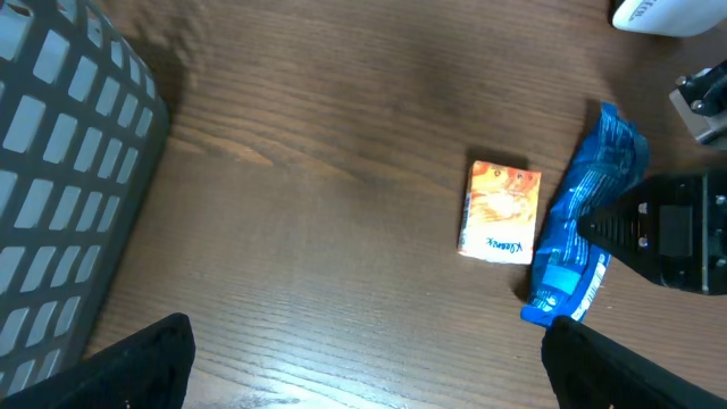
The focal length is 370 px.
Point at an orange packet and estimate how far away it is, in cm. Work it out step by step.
Pixel: (501, 202)
Edge pixels: (493, 262), (508, 167)
Size in pixels = √((508 − 493)² + (262 − 167)²) = 96 px
Physical size ≈ 7.5 cm
Distance from the camera = focal length × physical size ÷ size in pixels = 370 × 7.5 ÷ 96 = 28.9 cm
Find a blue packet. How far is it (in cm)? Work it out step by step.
Pixel: (609, 163)
Edge pixels: (544, 325), (624, 121)
Size in pixels = √((624 − 544)² + (325 − 121)²) = 219 px
Physical size ≈ 17.8 cm
Distance from the camera = focal length × physical size ÷ size in pixels = 370 × 17.8 ÷ 219 = 30.1 cm
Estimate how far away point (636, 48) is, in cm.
34.0
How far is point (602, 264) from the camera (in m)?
0.278
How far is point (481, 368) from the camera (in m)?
0.299
